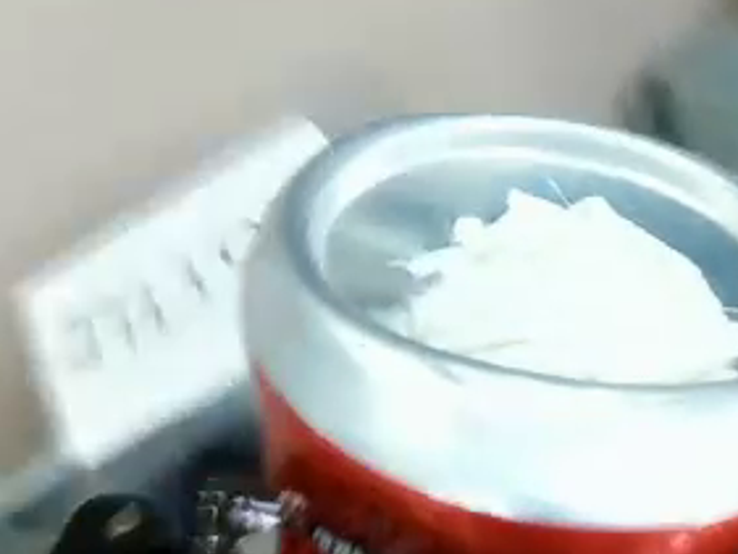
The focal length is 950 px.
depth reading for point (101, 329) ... 31.9 cm
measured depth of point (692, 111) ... 38.0 cm
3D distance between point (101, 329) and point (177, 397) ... 4.2 cm
